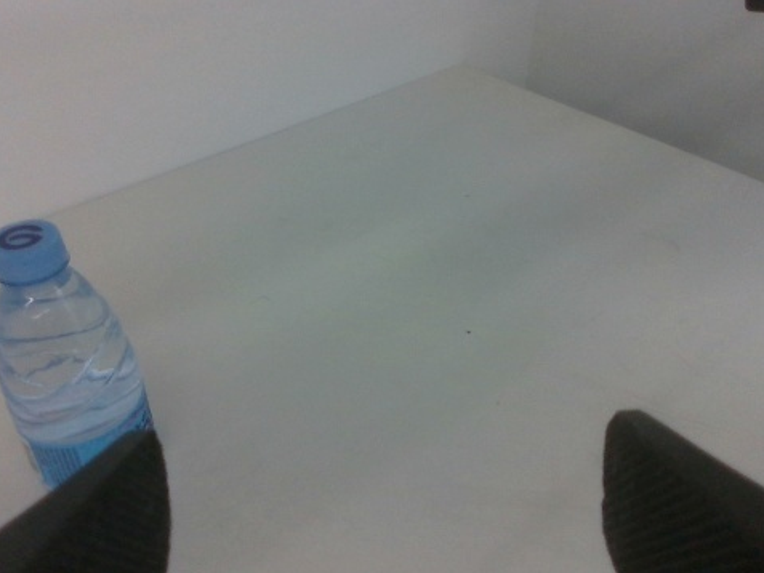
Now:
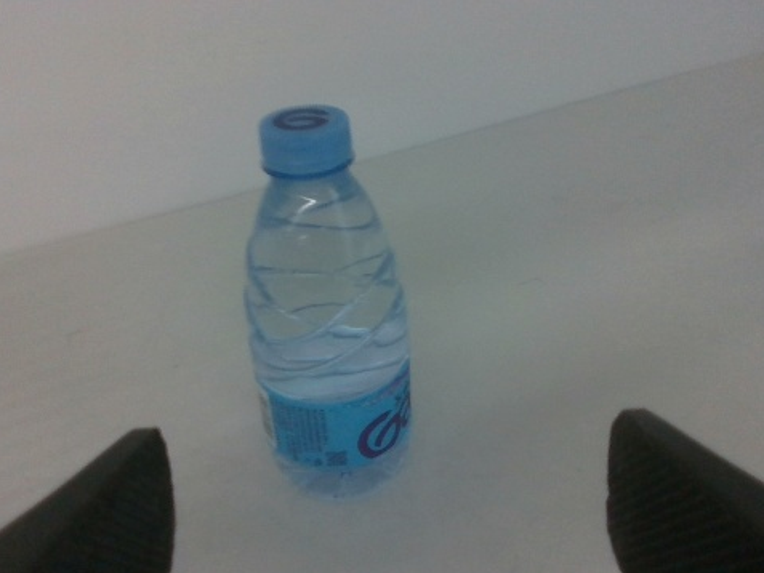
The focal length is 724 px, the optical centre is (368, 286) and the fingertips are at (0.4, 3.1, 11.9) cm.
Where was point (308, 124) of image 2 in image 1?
[26, 241]
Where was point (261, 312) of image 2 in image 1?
[10, 381]
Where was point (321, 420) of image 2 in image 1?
[74, 455]
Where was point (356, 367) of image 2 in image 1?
[107, 401]
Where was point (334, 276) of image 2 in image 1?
[69, 338]
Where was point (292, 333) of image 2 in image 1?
[39, 393]
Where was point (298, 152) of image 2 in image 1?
[22, 266]
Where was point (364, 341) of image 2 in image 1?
[111, 378]
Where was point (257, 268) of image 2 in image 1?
[0, 346]
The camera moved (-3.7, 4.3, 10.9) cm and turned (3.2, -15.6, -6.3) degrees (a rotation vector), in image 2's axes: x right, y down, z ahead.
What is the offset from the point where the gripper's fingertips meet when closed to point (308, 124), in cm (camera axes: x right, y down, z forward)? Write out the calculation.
Same point in image 1: (26, 241)
Lens distortion: small
Without the rotation = (26, 241) rotated by (-3.2, 15.6, 6.3) degrees = (249, 260)
Shift in y = 260 - 124 = 136 px
Pixels from centre = 260 - 286 = -26 px
Depth = (focal length * move down - pixels from centre * move ahead) / shift = (724 * 4.3 - (-26) * 10.9) / 136 = (3113.2 - (-283.4)) / 136 = 3396.6 / 136 = 25.0 cm
Right of the camera = (x - centre x) * depth / focal length = (308 - 368) * 25.0 / 724 = -2.1 cm
Down from the camera = (y - centre y) * depth / focal length = (124 - 286) * 25.0 / 724 = -5.6 cm
From the fingertips = (right, down, depth) - fingertips = (-2.1, -5.6, 25.0) - (0.4, 3.1, 11.9) = (-2.5, -8.7, 13.1) cm
Between the fingers? no
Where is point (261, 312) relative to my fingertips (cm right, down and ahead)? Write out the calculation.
Same point in image 1: (10, 381)
Lens distortion: small
Without the rotation = (10, 381) rotated by (-3.2, 15.6, 6.3) degrees = (220, 386)
Shift in y = 386 - 312 = 74 px
Pixels from centre = 386 - 286 = 100 px
Depth = (focal length * move down - pixels from centre * move ahead) / shift = (724 * 4.3 - 100 * 10.9) / 74 = (3113.2 - 1090) / 74 = 2023.2 / 74 = 27.3 cm
Right of the camera = (x - centre x) * depth / focal length = (261 - 368) * 27.3 / 724 = -4.0 cm
Down from the camera = (y - centre y) * depth / focal length = (312 - 286) * 27.3 / 724 = 1.0 cm
From the fingertips = (right, down, depth) - fingertips = (-4.0, 1.0, 27.3) - (0.4, 3.1, 11.9) = (-4.4, -2.1, 15.4) cm
Between the fingers? no
